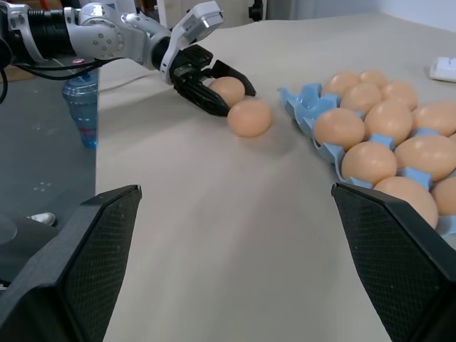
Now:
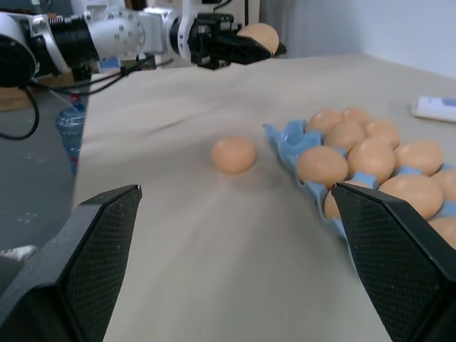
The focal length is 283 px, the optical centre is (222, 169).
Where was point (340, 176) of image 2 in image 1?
[357, 138]
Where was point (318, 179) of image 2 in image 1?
[335, 141]
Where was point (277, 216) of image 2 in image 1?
[294, 177]
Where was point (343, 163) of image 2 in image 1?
[360, 125]
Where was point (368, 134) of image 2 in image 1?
[385, 96]
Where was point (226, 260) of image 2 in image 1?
[246, 218]
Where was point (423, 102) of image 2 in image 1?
[442, 64]
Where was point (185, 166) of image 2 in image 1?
[201, 131]
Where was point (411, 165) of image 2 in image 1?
[428, 127]
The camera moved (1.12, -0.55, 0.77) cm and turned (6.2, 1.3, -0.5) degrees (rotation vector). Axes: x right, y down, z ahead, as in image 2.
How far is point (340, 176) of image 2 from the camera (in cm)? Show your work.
In image 1: (357, 138)
Lens distortion: small
With the camera's turn undone = (357, 138) rotated by (-6.2, -1.3, 0.5) degrees = (349, 170)
Shift in x = 349 - 340 = 9 px, too small to triangulate
Depth ≈ 25.3 cm
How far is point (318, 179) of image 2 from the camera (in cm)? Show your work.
In image 1: (335, 141)
Lens distortion: small
With the camera's turn undone = (335, 141) rotated by (-6.2, -1.3, 0.5) degrees = (327, 173)
Shift in x = 327 - 318 = 9 px, too small to triangulate
Depth ≈ 25.7 cm
